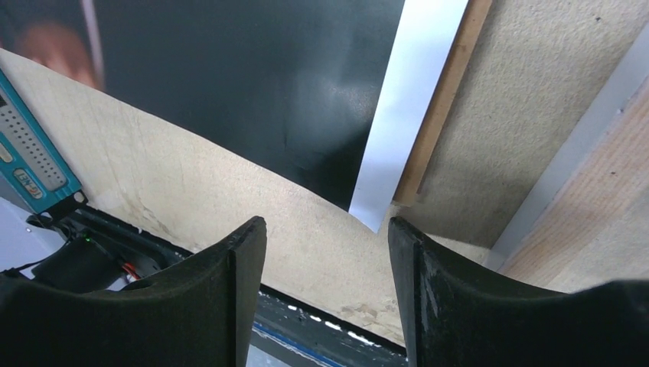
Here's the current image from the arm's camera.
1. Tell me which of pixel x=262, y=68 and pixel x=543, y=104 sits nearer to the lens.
pixel x=543, y=104
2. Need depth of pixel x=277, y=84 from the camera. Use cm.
approx. 13.2 centimeters
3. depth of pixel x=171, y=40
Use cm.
approx. 14.4 centimeters
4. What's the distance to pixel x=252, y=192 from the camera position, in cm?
approx. 19.2 centimeters
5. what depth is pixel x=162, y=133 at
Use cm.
approx. 19.9 centimeters
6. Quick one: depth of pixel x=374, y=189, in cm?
approx. 14.1 centimeters
